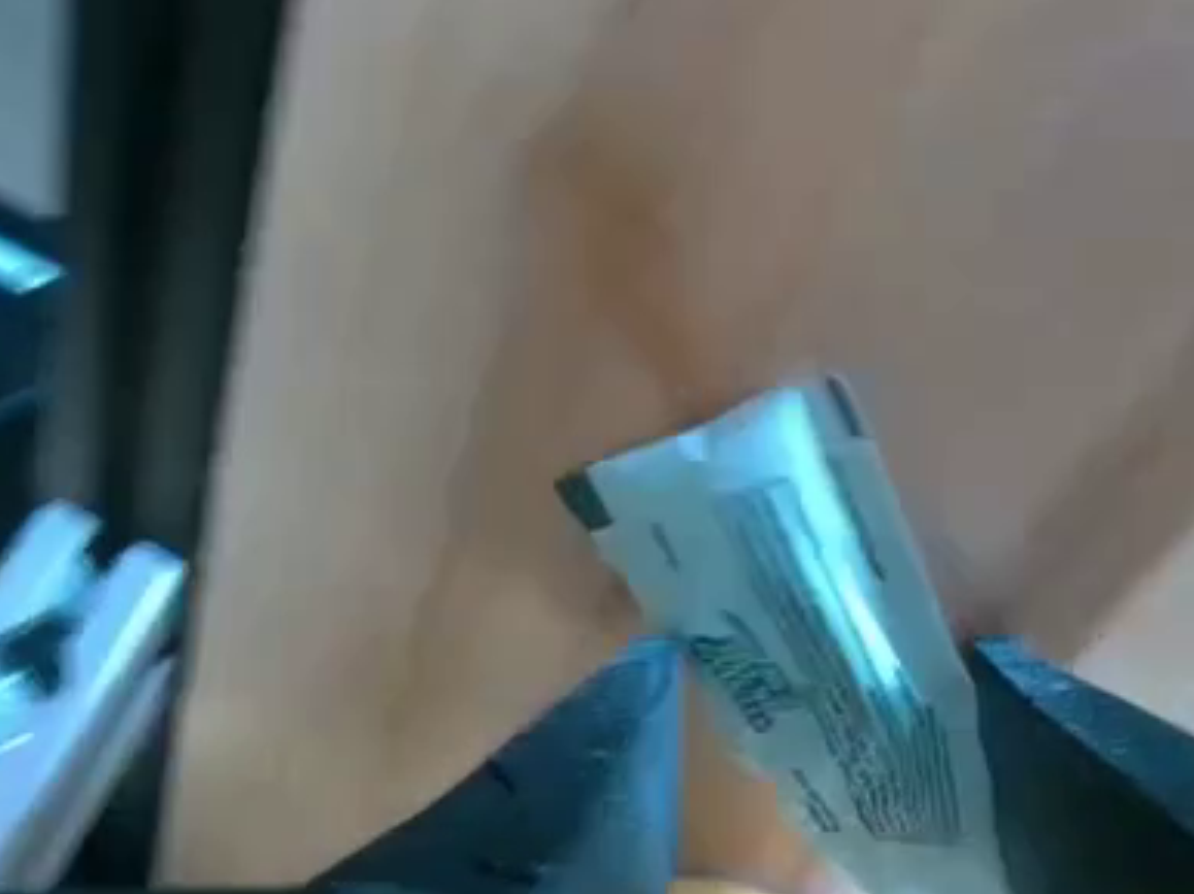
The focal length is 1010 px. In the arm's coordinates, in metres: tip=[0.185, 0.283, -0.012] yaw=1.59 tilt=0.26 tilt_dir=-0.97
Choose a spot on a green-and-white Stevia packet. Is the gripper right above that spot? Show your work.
Green-and-white Stevia packet: pixel (802, 660)
Spot straight below the gripper: (837, 673)
Offset right in the picture ≈ -0.002 m
Offset up in the picture ≈ 0.009 m
Picture right, in the arm's axes = (cos(yaw), sin(yaw)) = (cos(1.59), sin(1.59)) = (-0.019, 1.000)
Picture up, in the arm's axes = (-sin(yaw), cos(yaw)) = (-1.000, -0.019)
Move = offset right × picture right + offset up × picture up = -0.002 × (-0.019, 1.000) + 0.009 × (-1.000, -0.019) = (-0.009, -0.002) m
Target = tip + move = (0.185, 0.283) + (-0.009, -0.002) = (0.176, 0.281) m
Length of the move = √((-0.009)² + (-0.002)²) = 0.009 m
Lined up (within 0.02 m)? 0.009 < 0.02, so yes
